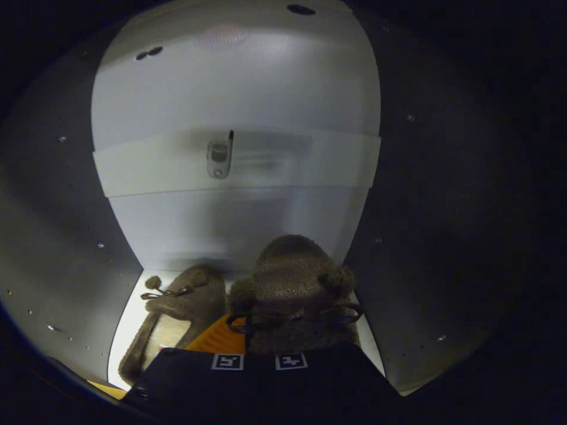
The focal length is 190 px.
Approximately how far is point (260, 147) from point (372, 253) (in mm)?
190

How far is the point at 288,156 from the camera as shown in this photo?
0.19 meters

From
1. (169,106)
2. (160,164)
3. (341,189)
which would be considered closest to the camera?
(169,106)

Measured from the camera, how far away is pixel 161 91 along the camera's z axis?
128 mm

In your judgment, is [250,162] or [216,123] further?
[250,162]

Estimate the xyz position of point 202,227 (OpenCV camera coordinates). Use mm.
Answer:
(-101, 21, 228)

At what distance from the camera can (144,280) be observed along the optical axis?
0.24 metres

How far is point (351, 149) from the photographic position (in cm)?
19.4

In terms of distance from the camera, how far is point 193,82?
13.1 centimetres

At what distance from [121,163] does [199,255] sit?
0.18 meters

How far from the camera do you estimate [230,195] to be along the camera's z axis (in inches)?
8.19

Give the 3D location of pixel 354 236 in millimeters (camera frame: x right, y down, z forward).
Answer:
(104, 39, 266)

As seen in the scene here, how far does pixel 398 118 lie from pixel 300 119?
0.340 ft

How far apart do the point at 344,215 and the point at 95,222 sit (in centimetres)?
32.8

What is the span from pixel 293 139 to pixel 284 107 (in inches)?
1.53

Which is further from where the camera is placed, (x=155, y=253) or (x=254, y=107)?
(x=155, y=253)

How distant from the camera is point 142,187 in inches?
7.25

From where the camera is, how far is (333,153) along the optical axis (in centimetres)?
19.6

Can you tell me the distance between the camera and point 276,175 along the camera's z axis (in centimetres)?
20.2

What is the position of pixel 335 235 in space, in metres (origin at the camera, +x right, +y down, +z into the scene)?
(0.073, 0.036, 0.262)

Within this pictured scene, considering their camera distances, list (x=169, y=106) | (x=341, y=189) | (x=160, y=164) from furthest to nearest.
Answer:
(x=341, y=189) > (x=160, y=164) > (x=169, y=106)

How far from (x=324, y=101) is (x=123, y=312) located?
40.5 cm

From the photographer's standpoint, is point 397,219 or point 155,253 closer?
point 397,219
